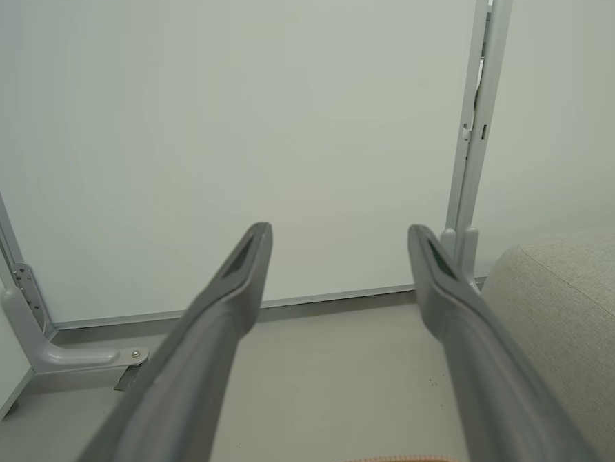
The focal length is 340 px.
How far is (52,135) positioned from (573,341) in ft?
2.988

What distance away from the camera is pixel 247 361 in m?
0.788

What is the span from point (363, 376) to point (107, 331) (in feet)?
2.058

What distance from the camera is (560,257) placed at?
1.666 ft

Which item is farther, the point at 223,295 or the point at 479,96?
the point at 479,96

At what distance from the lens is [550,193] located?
83.5 centimetres

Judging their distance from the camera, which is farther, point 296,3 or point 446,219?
point 446,219

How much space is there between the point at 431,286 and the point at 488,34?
802 mm

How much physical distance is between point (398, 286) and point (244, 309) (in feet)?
2.817

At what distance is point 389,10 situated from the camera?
0.615m

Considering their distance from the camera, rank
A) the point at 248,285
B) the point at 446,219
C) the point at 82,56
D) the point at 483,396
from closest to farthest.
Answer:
1. the point at 483,396
2. the point at 248,285
3. the point at 82,56
4. the point at 446,219

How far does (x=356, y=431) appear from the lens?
2.059 ft

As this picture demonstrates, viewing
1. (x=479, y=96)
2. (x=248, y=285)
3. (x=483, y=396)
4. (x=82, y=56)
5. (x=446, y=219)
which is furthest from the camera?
(x=446, y=219)

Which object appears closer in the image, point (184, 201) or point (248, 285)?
point (248, 285)

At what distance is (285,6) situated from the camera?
1.936ft

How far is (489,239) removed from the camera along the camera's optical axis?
34.21 inches

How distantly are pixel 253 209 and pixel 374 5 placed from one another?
47.2 cm

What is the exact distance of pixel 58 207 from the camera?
0.687m

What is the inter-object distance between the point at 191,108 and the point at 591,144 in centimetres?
95.9

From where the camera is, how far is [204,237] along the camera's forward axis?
75.9cm

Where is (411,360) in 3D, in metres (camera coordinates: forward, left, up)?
(0.767, -0.238, -0.295)

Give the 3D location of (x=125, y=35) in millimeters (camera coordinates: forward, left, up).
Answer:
(577, 315, 338)

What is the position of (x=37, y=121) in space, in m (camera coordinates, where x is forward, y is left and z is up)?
(0.615, 0.488, 0.199)
